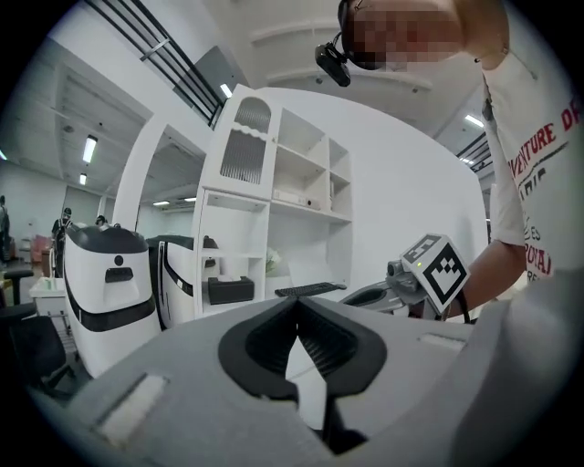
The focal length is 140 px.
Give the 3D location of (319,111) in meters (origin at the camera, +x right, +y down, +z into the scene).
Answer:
(0.323, -1.469, 1.353)

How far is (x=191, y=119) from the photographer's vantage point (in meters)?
1.32

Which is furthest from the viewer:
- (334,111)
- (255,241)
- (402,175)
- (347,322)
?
(334,111)

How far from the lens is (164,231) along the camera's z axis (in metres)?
4.62

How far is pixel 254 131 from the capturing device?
571 mm

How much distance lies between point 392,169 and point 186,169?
3.71 metres

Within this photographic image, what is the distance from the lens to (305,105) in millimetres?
1436

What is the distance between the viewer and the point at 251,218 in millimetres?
749

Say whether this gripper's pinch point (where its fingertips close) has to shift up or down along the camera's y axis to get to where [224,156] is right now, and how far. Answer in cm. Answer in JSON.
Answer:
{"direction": "up", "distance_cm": 37.0}

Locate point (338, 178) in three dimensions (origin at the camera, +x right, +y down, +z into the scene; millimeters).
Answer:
(340, -398, 962)

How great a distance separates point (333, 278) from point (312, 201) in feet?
2.27

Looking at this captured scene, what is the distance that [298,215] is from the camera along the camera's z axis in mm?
909

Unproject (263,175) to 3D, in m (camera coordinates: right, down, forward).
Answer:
(-0.138, -0.258, 0.599)

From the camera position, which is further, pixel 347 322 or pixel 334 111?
pixel 334 111

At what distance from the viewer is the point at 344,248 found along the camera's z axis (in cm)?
105.2

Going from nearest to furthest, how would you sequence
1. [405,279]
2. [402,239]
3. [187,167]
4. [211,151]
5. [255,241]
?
[405,279], [211,151], [255,241], [402,239], [187,167]

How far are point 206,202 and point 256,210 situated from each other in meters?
0.27

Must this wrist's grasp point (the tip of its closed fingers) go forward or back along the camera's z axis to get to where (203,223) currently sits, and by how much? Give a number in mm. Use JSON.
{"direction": "forward", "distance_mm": 360}

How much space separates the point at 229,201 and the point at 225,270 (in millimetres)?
1066

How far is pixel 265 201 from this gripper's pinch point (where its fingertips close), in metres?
0.56

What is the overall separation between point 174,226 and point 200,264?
620.6 centimetres

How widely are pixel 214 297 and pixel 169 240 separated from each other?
847mm

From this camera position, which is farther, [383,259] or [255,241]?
[383,259]

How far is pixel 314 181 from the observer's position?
953mm

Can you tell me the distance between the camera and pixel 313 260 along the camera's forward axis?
3.772ft

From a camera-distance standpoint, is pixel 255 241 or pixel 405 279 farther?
pixel 255 241

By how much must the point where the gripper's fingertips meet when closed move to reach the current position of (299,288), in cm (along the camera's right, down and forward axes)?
(3.3, 31.7, 73.8)
